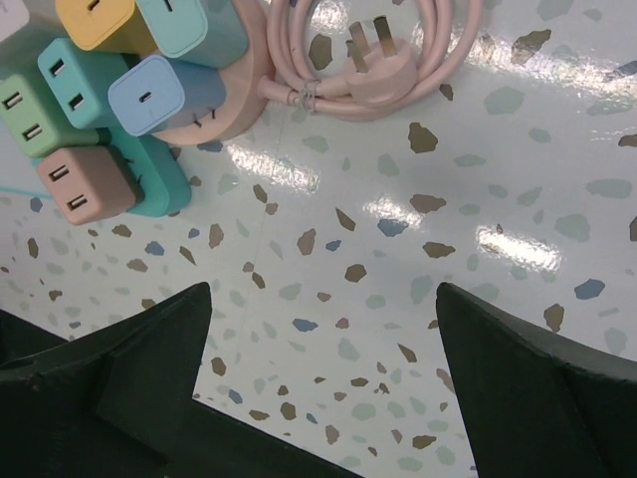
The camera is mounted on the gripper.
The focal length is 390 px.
Which side edge, right or left, could the teal socket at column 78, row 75 reach only after the longer sideways trip?
Answer:
Right.
With col = 1 - int(2 * x / width), which index would the teal socket get, column 1 or column 0?
Answer:
Column 1.
On a round trip from its current spot to the blue plug at column 164, row 94 and back, does the gripper's outbound leg head left in the camera view?
Answer:
Yes.
